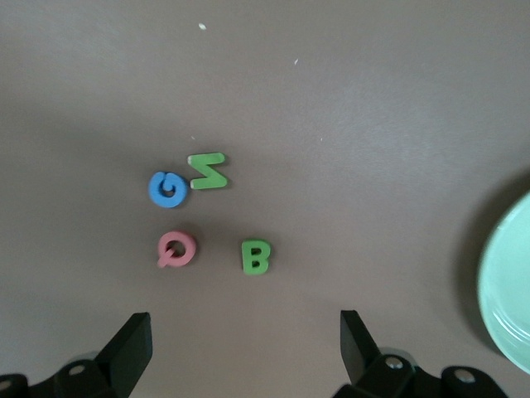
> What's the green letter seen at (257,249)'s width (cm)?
2.3 centimetres.
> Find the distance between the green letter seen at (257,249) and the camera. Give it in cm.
29.2 centimetres.
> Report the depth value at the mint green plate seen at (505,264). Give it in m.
0.281 metres.
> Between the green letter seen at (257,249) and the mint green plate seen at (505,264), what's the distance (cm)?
22.1 centimetres.
